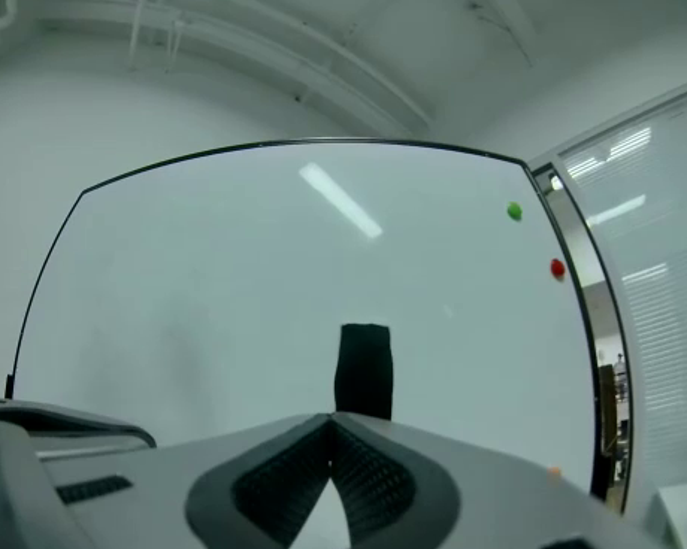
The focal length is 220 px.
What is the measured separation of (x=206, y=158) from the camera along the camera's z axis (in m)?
0.405

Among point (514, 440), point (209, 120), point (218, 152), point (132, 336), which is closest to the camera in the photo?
point (514, 440)

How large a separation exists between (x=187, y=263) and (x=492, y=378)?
1.393ft

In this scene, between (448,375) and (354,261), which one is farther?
(354,261)

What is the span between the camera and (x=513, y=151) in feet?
3.856

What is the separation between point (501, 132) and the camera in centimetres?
125.5

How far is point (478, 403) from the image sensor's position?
0.204 metres

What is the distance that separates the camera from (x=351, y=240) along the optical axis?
29.9cm

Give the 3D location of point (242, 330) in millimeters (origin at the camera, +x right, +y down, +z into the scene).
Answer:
(-118, 64, 243)

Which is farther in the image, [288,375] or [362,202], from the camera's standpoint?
[362,202]

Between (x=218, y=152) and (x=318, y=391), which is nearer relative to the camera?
(x=318, y=391)

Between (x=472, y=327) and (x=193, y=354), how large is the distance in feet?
1.104

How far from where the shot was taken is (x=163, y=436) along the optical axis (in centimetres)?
17.8

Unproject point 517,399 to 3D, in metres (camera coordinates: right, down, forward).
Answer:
(0.205, 0.140, 0.203)

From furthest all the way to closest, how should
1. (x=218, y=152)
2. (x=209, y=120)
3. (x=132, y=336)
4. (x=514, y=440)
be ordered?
(x=209, y=120) → (x=218, y=152) → (x=132, y=336) → (x=514, y=440)

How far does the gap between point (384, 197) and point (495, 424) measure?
332 mm

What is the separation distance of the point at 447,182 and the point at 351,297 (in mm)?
265

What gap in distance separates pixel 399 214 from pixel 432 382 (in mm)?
228

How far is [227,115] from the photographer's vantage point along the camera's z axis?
120.1cm

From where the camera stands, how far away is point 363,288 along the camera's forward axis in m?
0.267

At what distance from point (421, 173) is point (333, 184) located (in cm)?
15.2

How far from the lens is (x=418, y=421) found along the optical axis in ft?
0.649

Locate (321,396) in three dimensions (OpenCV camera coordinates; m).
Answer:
(-0.022, 0.125, 0.210)
